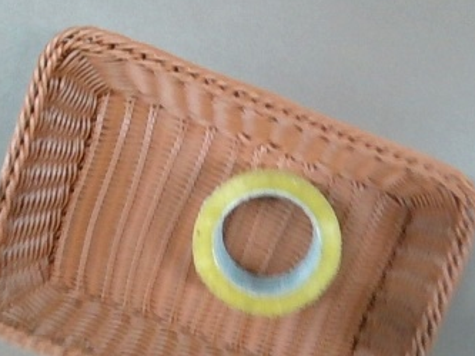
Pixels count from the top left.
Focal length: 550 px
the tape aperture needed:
11 cm
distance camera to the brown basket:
46 cm
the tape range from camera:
42 cm
